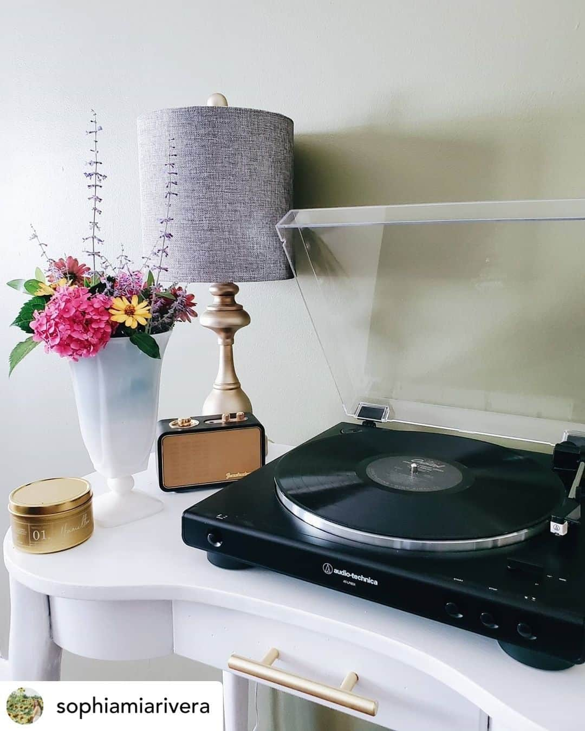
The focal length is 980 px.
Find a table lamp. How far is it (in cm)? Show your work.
Position in the image: (219, 212)
Edges: (213, 96), (232, 412)
Apparent size = √((232 - 213)² + (412 - 96)²) = 317 px
Physical size ≈ 38.5 cm
Distance from the camera = focal length · physical size / apparent size = 980 · 38.5 / 317 = 119.0 cm
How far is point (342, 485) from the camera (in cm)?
101.0
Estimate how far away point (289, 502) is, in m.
0.987
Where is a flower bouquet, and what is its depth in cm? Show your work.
Position in the image: (107, 341)
Edges: (92, 112), (119, 522)
Apparent size = √((119 - 92)² + (522 - 112)²) = 411 px
Physical size ≈ 45.8 cm
Distance from the camera = focal length · physical size / apparent size = 980 · 45.8 / 411 = 109.2 cm
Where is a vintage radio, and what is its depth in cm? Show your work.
Position in the image: (207, 451)
Edges: (156, 461), (264, 438)
Apparent size = √((264 - 156)² + (461 - 438)²) = 110 px
Physical size ≈ 13.2 cm
Distance from the camera = focal length · physical size / apparent size = 980 · 13.2 / 110 = 117.6 cm
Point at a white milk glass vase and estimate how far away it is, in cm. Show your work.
Position in the image: (119, 424)
Edges: (118, 337), (119, 525)
Apparent size = √((119 - 118)² + (525 - 337)²) = 188 px
Physical size ≈ 21.1 cm
Distance from the camera = focal length · physical size / apparent size = 980 · 21.1 / 188 = 110.0 cm
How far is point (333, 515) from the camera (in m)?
0.948
